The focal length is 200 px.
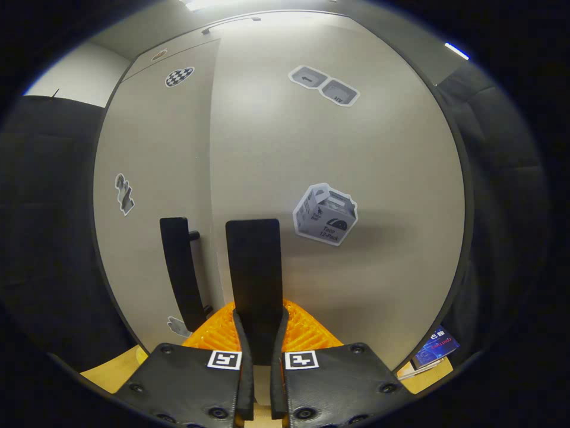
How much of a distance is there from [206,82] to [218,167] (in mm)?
145

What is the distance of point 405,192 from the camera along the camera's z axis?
12.9cm

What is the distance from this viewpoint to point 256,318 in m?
0.104

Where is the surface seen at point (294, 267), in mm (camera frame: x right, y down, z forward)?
(8, 46, 138)

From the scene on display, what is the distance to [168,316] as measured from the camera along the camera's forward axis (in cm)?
18.5

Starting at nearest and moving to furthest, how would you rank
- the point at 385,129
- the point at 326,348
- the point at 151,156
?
the point at 326,348, the point at 385,129, the point at 151,156

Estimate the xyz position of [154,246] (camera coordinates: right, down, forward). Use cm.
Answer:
(-14.7, 4.2, 17.8)

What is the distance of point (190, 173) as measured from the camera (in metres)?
0.166

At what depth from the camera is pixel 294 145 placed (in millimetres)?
131

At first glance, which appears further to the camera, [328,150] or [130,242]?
[130,242]

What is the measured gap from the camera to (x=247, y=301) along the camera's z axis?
105 millimetres

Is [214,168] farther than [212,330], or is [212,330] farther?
[214,168]

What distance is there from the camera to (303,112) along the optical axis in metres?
0.129

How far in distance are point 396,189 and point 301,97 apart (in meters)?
0.110

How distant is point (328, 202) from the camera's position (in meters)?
0.133

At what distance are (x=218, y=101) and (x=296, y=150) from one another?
0.286 ft

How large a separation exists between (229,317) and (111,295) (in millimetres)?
290

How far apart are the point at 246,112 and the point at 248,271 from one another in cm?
13.4

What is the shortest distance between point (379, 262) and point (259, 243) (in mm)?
98

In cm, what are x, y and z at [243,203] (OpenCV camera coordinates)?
(-3.0, -0.9, 13.6)

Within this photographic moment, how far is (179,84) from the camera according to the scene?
0.538ft

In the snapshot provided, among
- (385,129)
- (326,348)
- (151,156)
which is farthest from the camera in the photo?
(151,156)
